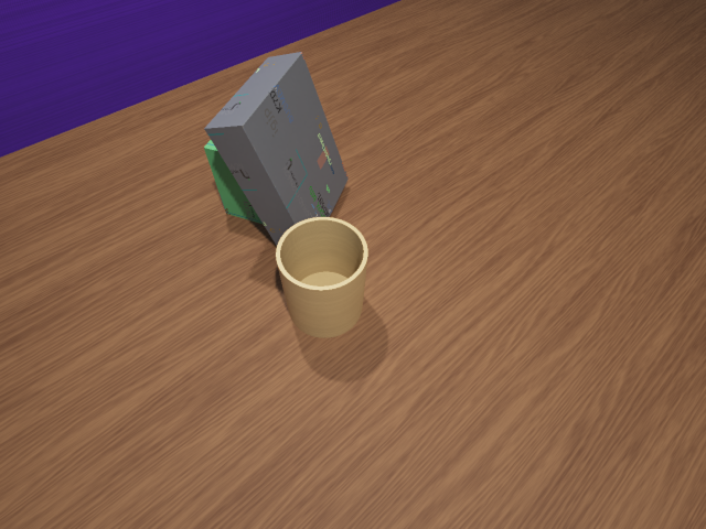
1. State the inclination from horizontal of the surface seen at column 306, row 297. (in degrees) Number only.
90
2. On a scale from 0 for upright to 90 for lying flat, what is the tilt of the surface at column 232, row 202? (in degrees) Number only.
0
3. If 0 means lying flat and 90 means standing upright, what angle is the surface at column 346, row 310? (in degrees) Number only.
89
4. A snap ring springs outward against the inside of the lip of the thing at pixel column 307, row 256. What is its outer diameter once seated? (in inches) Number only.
2
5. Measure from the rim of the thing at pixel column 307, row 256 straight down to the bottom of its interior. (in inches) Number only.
2
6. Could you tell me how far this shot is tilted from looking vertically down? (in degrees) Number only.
35
